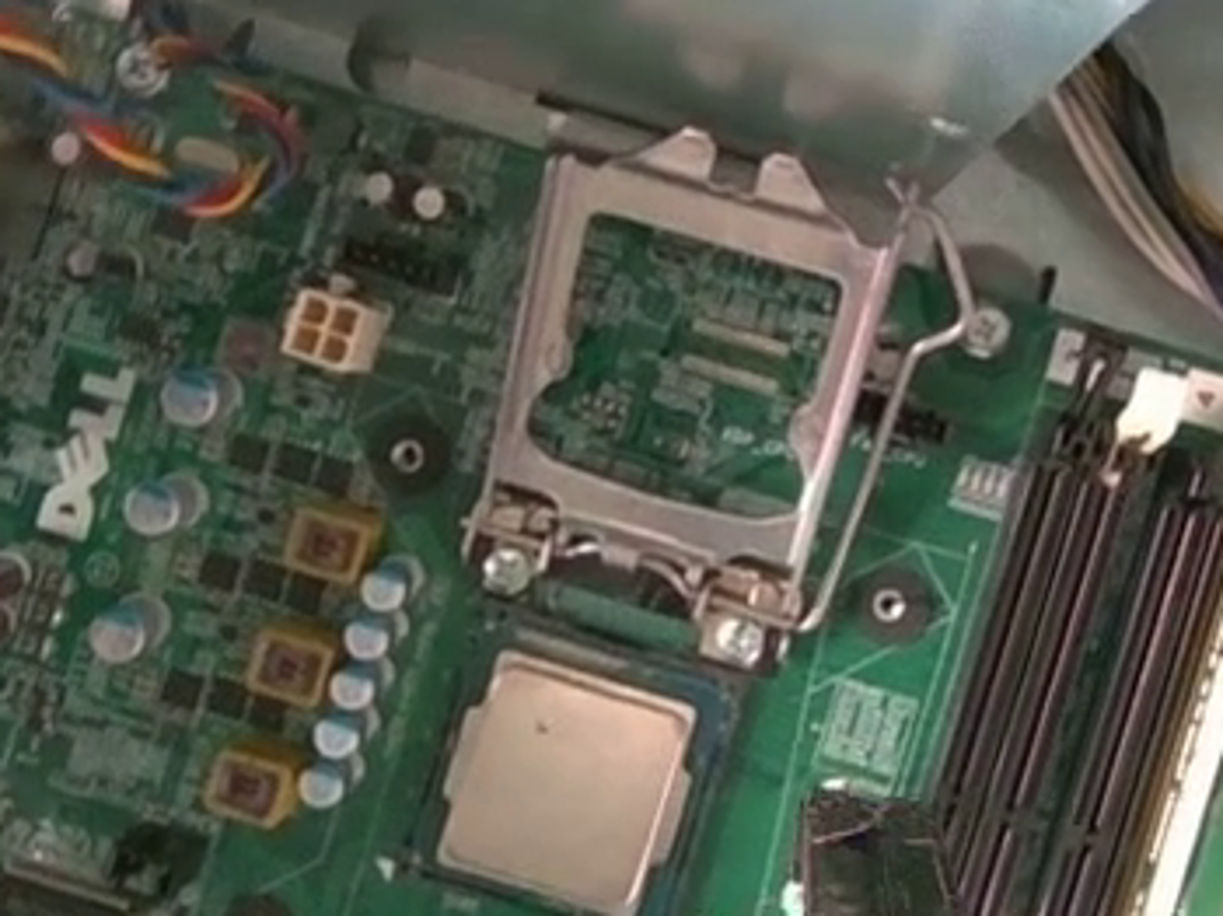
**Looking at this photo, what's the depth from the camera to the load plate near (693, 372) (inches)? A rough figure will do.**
8 in

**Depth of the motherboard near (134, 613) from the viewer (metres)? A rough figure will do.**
0.20 m

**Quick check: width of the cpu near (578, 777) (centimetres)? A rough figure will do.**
3 cm

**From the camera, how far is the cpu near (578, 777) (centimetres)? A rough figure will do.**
20 cm

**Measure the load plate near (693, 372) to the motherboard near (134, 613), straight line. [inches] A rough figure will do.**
4 in

